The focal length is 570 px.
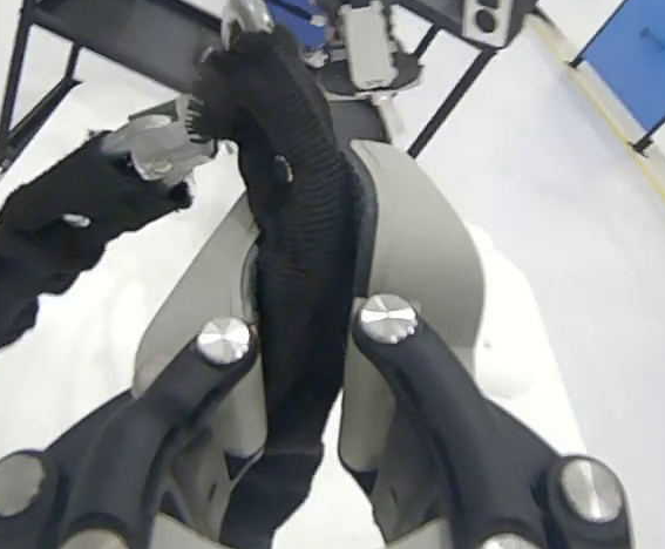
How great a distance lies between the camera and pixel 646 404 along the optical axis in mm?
1887

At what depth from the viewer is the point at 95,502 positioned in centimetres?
6.7

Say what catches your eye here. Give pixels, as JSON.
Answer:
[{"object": "black sleeved cable", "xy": [296, 228]}]

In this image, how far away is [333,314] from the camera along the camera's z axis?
0.362ft

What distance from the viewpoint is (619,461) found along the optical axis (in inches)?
64.37

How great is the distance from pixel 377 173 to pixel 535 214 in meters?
2.445

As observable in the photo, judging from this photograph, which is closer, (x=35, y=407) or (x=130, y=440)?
(x=130, y=440)

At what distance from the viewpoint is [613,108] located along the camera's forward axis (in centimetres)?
415.3

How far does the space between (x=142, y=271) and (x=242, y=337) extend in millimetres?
394

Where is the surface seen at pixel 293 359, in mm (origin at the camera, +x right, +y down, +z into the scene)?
(-9, 17, 112)

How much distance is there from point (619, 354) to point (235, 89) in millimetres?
2164

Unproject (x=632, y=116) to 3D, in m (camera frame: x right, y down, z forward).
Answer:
(2.151, -1.127, 3.983)

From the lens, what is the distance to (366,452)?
98mm

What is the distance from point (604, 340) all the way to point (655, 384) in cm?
22.3

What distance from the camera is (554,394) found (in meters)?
0.622

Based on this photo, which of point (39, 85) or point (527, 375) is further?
point (39, 85)

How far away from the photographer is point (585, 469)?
7.8cm

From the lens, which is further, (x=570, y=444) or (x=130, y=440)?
(x=570, y=444)
